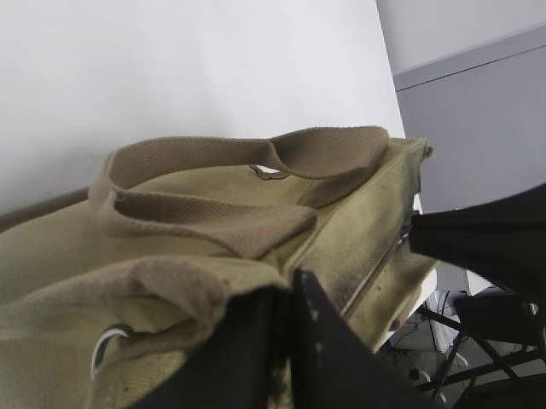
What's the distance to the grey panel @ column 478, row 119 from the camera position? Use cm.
93.5 cm.
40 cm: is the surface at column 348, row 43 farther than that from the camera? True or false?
True.
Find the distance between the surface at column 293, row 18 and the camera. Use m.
0.543 m.
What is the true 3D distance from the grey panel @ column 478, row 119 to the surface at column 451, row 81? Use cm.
10.5 cm.
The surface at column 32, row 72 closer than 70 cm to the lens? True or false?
True.
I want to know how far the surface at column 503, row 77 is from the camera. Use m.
0.864 m.
